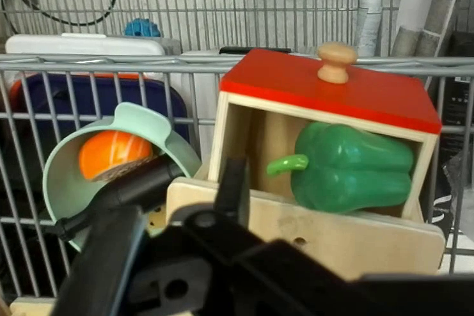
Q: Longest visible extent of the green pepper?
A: approx. 7cm
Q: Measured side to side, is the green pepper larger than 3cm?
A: yes
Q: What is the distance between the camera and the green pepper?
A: approx. 21cm
